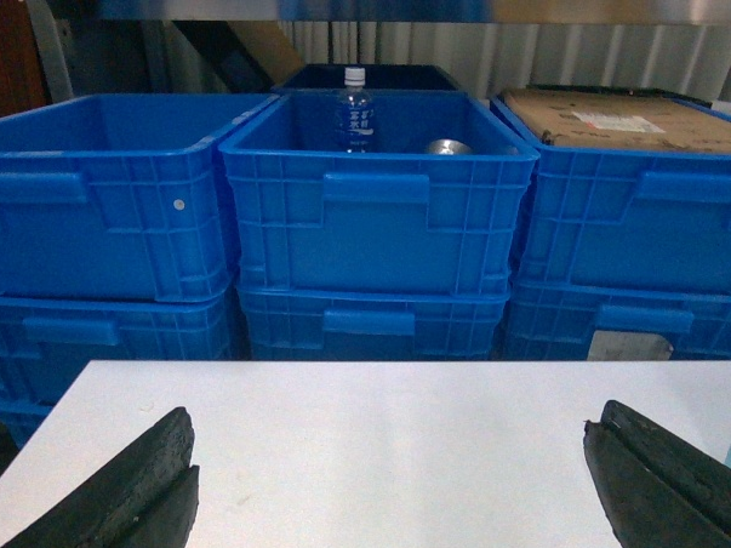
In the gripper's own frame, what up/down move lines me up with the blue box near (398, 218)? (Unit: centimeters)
You'd move 10.9 cm down.
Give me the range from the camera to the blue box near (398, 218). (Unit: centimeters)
Somewhere near 49.8 cm.
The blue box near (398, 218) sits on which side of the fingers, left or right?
That's right.
